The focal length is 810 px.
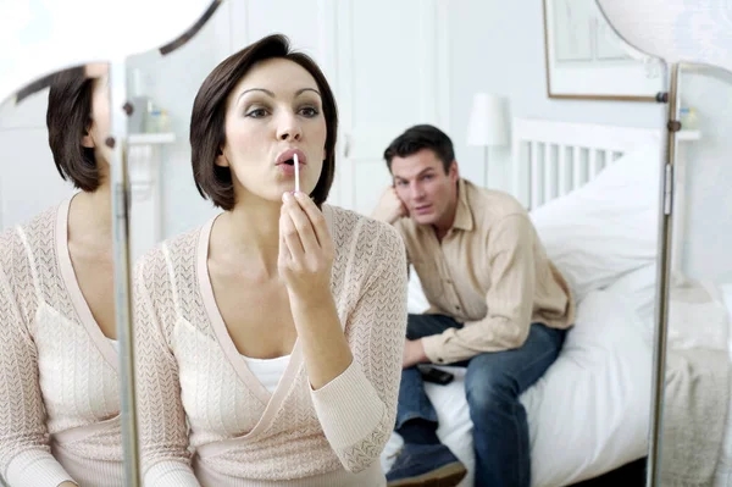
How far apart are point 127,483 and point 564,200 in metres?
0.73

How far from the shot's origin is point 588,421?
1012mm

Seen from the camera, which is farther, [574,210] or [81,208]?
[574,210]

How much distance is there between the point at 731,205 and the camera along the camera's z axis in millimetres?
873

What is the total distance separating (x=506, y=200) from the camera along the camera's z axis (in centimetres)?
110

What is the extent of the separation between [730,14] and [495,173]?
0.43 meters

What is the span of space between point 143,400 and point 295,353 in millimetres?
123

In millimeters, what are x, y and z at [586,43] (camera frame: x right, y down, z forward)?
(286, -260, 1046)

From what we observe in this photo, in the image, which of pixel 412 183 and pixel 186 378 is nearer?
pixel 186 378

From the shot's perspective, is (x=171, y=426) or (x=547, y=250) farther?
(x=547, y=250)

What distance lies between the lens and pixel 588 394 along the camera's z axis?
1030 millimetres

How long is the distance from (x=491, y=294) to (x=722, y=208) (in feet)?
1.06

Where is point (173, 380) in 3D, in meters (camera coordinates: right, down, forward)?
(-0.15, 0.11, 0.63)

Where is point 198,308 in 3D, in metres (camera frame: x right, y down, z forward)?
(-0.13, 0.05, 0.61)

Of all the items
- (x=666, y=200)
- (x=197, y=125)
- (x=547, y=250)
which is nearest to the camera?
(x=197, y=125)

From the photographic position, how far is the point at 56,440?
2.08ft

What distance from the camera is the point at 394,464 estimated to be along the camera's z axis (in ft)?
2.88

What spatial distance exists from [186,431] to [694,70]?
0.58 meters

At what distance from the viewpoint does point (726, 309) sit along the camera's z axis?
2.87 feet

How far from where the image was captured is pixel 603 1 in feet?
2.52

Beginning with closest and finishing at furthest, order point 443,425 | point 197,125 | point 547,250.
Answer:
point 197,125
point 443,425
point 547,250

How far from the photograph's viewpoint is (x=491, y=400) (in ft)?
3.24

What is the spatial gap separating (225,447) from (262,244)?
17cm
